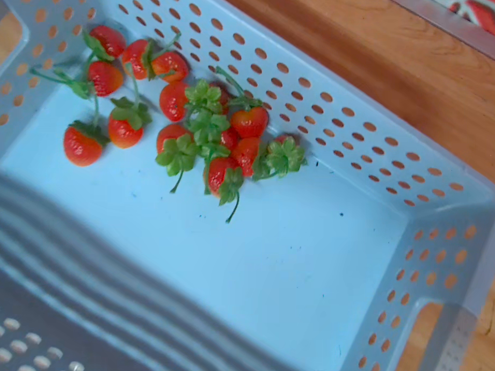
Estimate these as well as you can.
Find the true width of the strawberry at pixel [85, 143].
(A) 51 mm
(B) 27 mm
B
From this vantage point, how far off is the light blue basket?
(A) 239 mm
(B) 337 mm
A
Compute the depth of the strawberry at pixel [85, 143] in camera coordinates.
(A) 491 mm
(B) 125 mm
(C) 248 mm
C
